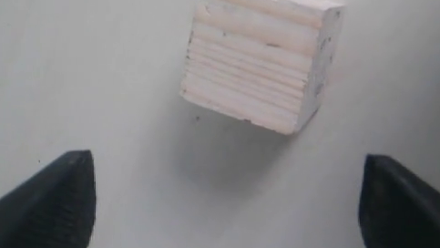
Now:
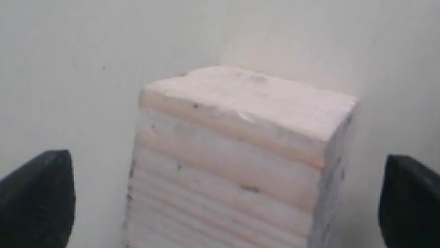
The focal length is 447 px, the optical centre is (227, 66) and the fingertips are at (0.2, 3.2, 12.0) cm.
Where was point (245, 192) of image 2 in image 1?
[269, 48]
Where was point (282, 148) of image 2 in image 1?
[295, 16]
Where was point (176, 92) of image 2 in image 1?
out of view
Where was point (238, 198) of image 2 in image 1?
[263, 51]
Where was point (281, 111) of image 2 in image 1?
out of view
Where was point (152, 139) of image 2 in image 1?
[206, 16]
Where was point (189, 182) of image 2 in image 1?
[230, 44]
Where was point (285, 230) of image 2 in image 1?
[294, 69]
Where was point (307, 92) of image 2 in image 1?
out of view
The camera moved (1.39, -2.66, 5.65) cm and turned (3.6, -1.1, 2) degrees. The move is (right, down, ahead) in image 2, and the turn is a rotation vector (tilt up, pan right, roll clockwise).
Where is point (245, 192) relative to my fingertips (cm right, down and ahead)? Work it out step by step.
Same point in image 1: (269, 48)
Lens distortion: small
Corrected for the turn = (269, 48) rotated by (-3.6, 1.1, -2) degrees = (277, 74)
Parallax in y = 74 - 192 = -118 px
Pixels from centre = 74 - 66 = 8 px
Depth = (focal length * move down - pixels from centre * move ahead) / parallax = (447 * (-2.66) - 8 * 5.65) / (-118) = (-1189.02 - 45.2) / (-118) = -1234.22 / (-118) = 10.5 cm
Right of the camera = (x - centre x) * depth / focal length = (245 - 227) * 10.5 / 447 = 0.4 cm
Down from the camera = (y - centre y) * depth / focal length = (192 - 66) * 10.5 / 447 = 3.0 cm
Offset = (right, down, depth) - fingertips = (0.4, 3.0, 10.5) - (0.2, 3.2, 12.0) = (0.2, -0.2, -1.5) cm
Would closing now pinch that exact spot? yes
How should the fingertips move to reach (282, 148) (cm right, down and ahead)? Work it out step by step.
Same point in image 1: (295, 16)
Lens distortion: small
Corrected for the turn = (295, 16) rotated by (-3.6, 1.1, -2) degrees = (302, 42)
Parallax in y = 42 - 148 = -106 px
Pixels from centre = 42 - 66 = -24 px
Depth = (focal length * move down - pixels from centre * move ahead) / parallax = (447 * (-2.66) - (-24) * 5.65) / (-106) = (-1189.02 - (-135.6)) / (-106) = -1053.42 / (-106) = 9.9 cm
Right of the camera = (x - centre x) * depth / focal length = (282 - 227) * 9.9 / 447 = 1.2 cm
Down from the camera = (y - centre y) * depth / focal length = (148 - 66) * 9.9 / 447 = 1.8 cm
Offset = (right, down, depth) - fingertips = (1.2, 1.8, 9.9) - (0.2, 3.2, 12.0) = (1.0, -1.4, -2.1) cm
Would closing now pinch that exact spot? no
